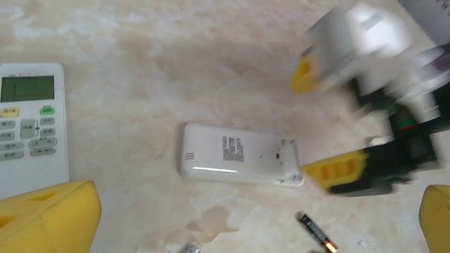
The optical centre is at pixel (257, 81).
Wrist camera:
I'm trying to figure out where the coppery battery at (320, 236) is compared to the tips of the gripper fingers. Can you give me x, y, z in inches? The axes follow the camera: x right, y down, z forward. 2.4, 4.5, 8.4
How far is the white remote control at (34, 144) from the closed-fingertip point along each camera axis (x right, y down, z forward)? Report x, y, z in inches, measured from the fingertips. -6.9, 0.6, 6.2
